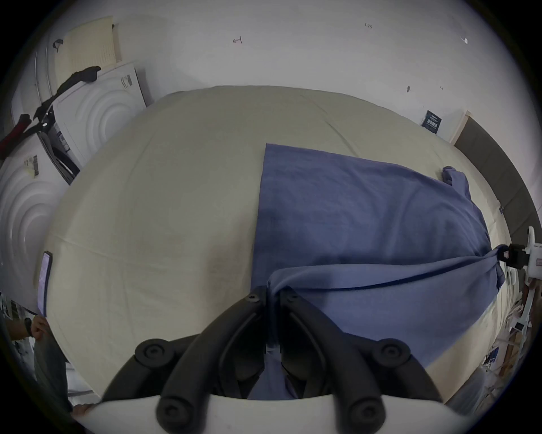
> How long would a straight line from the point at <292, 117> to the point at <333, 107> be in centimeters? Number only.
21.2
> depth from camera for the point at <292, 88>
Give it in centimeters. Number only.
58.3
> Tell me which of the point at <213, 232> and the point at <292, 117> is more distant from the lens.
point at <292, 117>
